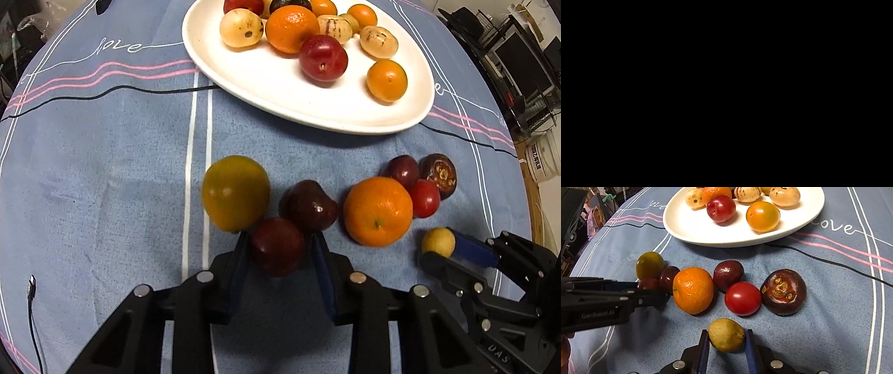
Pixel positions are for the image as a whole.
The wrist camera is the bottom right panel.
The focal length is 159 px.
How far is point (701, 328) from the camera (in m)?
0.149
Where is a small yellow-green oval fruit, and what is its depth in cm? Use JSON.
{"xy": [727, 339], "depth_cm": 10.6}
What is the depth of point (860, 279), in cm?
12.5
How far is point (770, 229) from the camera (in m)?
0.169
